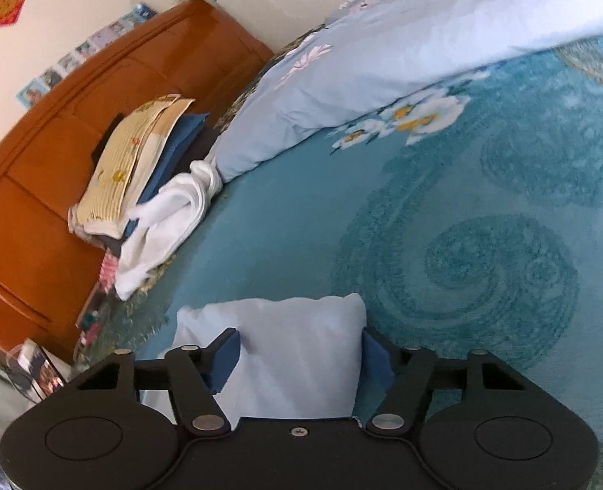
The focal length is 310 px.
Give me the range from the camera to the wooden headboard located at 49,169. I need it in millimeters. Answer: around 672 millimeters
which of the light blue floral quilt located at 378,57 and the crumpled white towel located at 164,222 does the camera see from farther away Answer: the crumpled white towel
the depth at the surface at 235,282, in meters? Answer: around 0.303 meters
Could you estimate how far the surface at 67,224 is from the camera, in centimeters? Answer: around 69.0 centimeters
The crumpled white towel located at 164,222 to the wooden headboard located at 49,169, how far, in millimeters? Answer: around 543 millimeters
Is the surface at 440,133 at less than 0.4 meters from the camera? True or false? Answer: true
